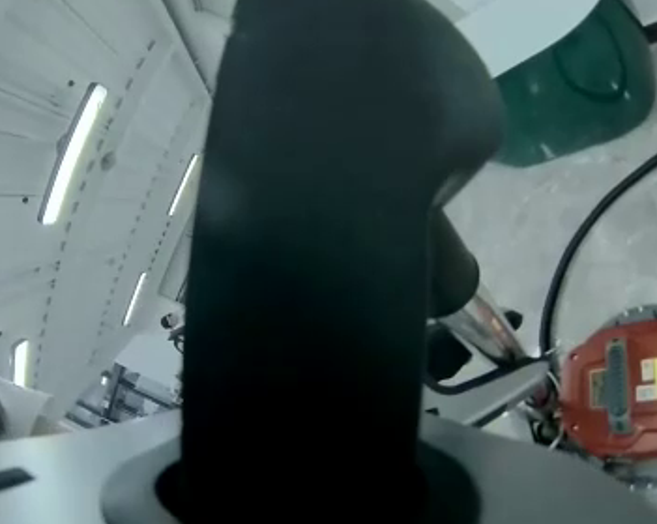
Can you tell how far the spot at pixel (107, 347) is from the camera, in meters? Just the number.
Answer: 4.032
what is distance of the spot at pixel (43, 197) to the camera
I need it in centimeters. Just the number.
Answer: 145.7
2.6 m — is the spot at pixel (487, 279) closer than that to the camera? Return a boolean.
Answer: true
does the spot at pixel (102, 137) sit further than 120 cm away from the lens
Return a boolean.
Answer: true
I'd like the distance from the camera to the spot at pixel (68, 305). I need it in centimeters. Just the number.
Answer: 274.1
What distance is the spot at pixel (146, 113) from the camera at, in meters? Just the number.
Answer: 2.756
